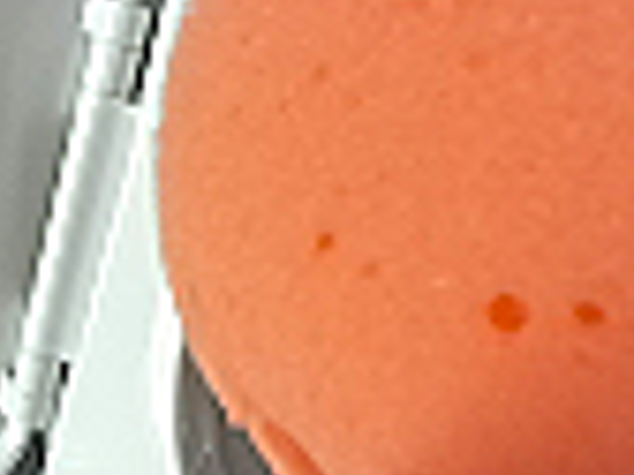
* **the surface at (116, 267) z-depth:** 0.30 metres
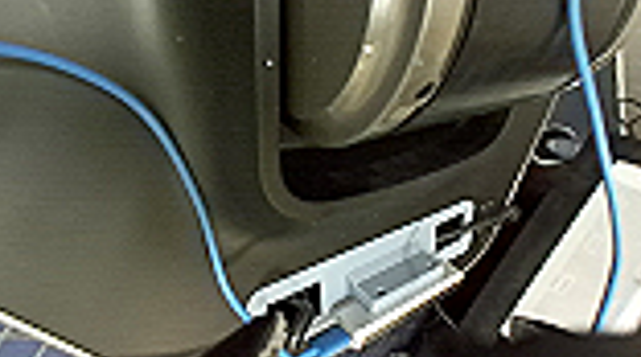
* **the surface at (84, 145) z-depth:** 0.14 metres
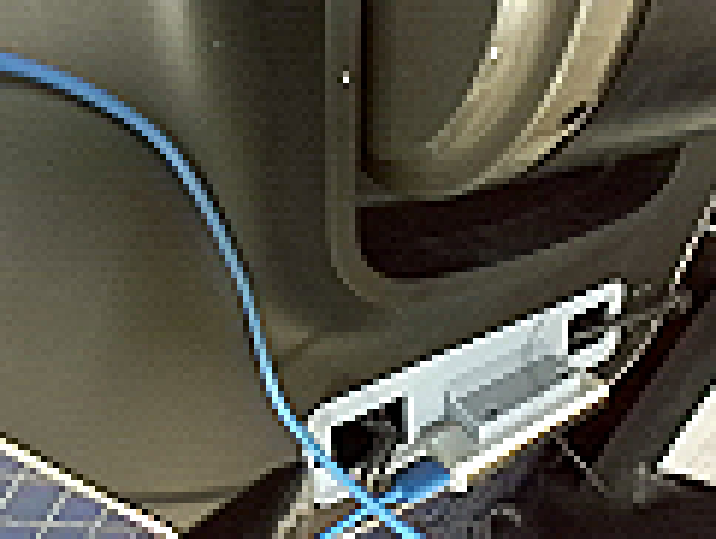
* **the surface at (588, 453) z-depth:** 1.06 metres
